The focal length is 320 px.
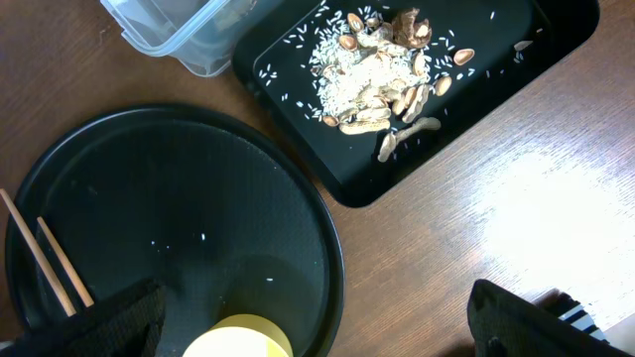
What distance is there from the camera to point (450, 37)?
303mm

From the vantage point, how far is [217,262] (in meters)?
0.348

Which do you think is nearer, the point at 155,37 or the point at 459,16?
the point at 155,37

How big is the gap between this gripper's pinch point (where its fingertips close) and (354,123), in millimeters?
241

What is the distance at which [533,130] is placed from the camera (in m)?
0.314

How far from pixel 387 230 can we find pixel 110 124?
1.011 ft

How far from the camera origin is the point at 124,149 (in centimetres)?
33.9

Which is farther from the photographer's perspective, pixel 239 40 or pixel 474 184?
pixel 474 184

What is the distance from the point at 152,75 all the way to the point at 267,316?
0.283 meters

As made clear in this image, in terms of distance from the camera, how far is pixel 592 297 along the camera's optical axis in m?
0.332

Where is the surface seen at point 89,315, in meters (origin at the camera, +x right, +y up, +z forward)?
(-0.048, -0.030, 0.068)

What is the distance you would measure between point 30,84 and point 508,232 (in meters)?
0.525

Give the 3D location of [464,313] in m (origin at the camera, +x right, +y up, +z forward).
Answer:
(0.161, -0.146, 0.343)

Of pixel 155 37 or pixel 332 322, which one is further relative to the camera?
pixel 332 322

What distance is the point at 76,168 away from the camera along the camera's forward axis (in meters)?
0.345

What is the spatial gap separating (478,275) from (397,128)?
0.583 feet

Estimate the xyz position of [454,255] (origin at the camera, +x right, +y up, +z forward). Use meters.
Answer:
(0.146, -0.081, 0.335)

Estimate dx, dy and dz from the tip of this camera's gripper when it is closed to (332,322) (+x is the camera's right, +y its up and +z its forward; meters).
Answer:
(0.019, -0.118, 0.244)

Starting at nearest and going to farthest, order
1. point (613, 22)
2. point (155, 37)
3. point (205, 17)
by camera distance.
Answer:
point (205, 17)
point (155, 37)
point (613, 22)

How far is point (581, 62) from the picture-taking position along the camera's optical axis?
0.303 meters

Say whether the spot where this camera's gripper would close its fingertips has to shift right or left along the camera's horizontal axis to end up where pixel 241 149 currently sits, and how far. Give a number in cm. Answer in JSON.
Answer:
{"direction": "left", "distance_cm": 7.5}

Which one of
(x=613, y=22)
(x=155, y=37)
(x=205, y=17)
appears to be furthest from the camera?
(x=613, y=22)

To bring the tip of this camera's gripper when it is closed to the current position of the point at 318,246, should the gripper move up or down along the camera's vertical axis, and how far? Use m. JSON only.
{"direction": "down", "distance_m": 0.037}

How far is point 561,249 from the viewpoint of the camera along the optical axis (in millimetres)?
327

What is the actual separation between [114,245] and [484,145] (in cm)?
40.6

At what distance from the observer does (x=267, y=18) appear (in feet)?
0.964

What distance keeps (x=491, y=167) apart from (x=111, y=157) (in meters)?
0.394
